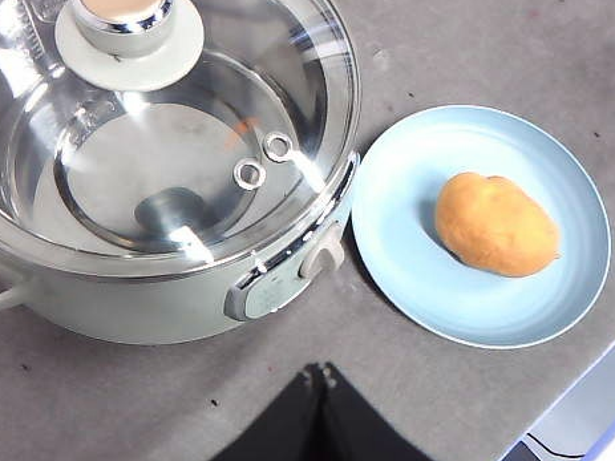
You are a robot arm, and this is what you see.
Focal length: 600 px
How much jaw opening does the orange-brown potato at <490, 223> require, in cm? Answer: 8.7 cm
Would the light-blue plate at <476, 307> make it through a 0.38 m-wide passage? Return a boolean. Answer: True
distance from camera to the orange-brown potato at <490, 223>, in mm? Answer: 414 mm
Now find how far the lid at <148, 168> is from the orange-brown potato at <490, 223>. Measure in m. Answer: 0.237 m
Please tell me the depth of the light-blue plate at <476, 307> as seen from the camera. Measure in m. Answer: 0.438 m
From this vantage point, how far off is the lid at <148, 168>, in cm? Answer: 40.9 cm
